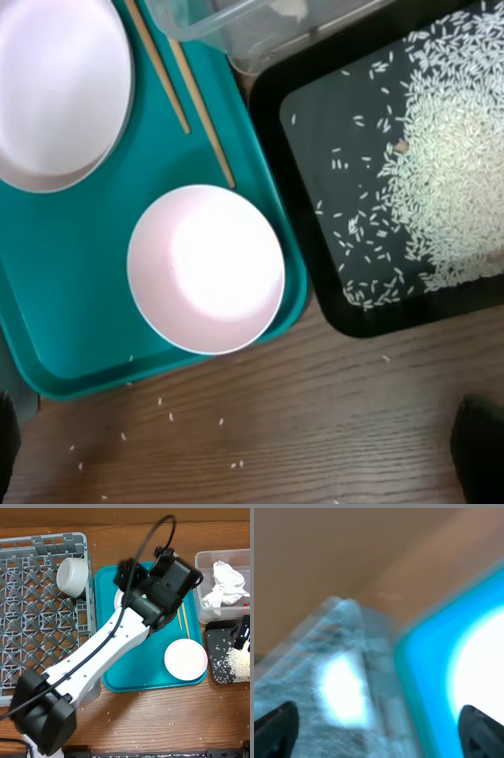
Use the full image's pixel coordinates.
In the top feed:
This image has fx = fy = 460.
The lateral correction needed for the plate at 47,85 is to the left.
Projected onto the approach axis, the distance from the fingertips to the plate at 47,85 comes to 13.6 inches.
